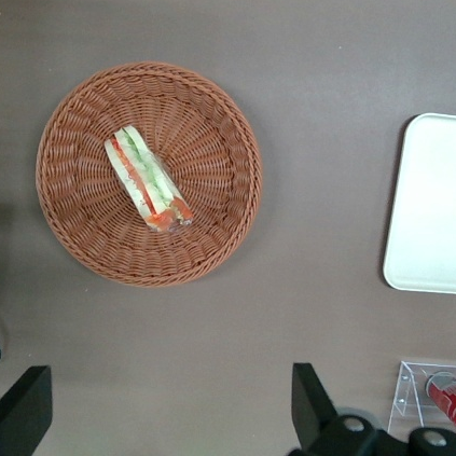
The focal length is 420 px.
How wide is the round reddish-brown wicker basket seen at column 219, row 112 from the gripper's point of view? Roughly is fine. roughly 0.29 metres
How wide does the hand have to open to take the sandwich seen at column 148, row 181? Roughly is fine. roughly 0.05 metres
